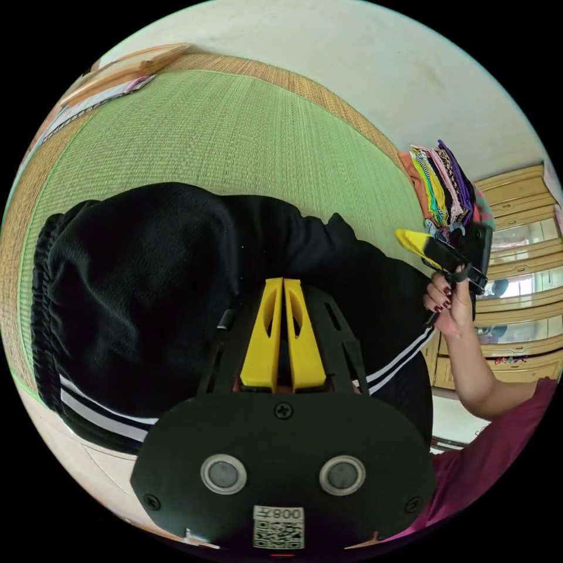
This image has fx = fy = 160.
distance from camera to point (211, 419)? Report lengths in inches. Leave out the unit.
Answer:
1.7
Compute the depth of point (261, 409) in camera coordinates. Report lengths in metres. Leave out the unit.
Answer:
0.047
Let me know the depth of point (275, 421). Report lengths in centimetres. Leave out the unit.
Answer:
4.4
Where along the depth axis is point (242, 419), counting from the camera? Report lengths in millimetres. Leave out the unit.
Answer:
44
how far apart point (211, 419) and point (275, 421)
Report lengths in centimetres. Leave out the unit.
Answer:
2.2
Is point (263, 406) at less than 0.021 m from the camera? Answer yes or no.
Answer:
no
